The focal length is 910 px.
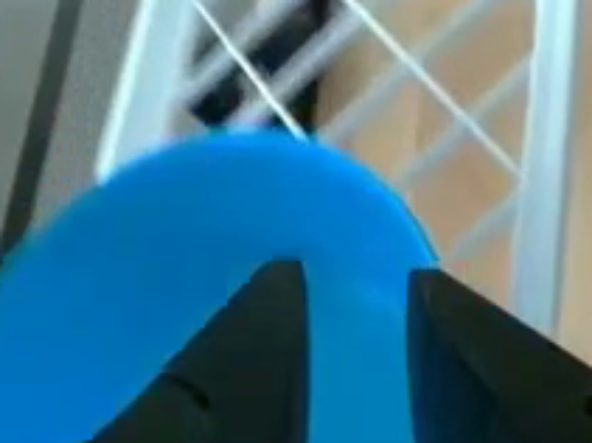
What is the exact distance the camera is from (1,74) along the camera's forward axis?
6.337 ft

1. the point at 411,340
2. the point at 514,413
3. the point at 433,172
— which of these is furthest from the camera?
the point at 433,172

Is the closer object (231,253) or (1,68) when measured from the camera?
(231,253)

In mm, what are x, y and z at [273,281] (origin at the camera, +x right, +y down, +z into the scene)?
(-3, 6, 101)

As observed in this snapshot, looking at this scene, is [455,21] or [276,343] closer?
[276,343]

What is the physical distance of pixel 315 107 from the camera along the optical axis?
1.405ft

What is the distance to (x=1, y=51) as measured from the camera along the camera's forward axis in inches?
76.94

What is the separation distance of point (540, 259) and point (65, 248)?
0.347 feet

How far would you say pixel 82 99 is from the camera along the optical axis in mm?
1770

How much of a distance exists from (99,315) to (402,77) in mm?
235

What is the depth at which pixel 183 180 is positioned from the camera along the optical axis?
205 mm

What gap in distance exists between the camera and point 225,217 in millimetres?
203

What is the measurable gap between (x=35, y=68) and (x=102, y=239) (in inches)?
69.82

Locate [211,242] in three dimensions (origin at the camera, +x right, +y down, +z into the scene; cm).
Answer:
(-1.9, 0.4, 20.5)

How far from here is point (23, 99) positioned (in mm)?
1863

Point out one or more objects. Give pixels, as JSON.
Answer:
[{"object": "sky-blue round plastic mini bowl", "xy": [175, 321]}]

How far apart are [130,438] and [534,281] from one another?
143mm

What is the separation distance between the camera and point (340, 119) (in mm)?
417
